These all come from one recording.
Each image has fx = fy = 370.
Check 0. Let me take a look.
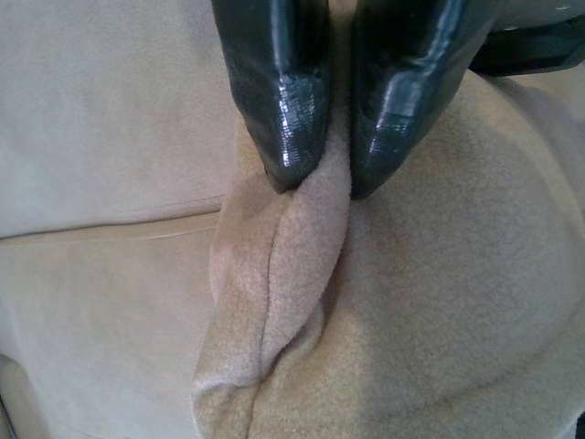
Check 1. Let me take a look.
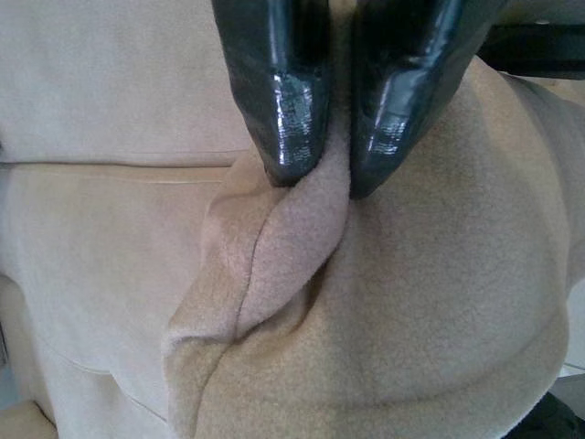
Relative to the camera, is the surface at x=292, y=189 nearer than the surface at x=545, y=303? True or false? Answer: True
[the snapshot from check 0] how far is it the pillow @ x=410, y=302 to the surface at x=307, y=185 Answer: Roughly 4.2 cm
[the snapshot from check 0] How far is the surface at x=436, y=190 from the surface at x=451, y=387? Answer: Roughly 4.7 cm
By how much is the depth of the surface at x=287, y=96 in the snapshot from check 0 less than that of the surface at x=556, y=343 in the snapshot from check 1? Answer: 4.6 cm
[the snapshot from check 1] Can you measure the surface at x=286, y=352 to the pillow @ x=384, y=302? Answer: Roughly 2.7 cm
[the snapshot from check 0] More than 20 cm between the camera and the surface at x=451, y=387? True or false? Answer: False
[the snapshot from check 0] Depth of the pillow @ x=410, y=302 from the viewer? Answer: Roughly 9.2 cm
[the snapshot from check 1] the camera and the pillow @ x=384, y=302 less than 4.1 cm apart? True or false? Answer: False
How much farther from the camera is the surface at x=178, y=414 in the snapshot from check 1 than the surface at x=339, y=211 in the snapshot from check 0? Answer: 2.0 cm
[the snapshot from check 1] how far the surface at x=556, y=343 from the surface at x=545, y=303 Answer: Roughly 1.4 cm
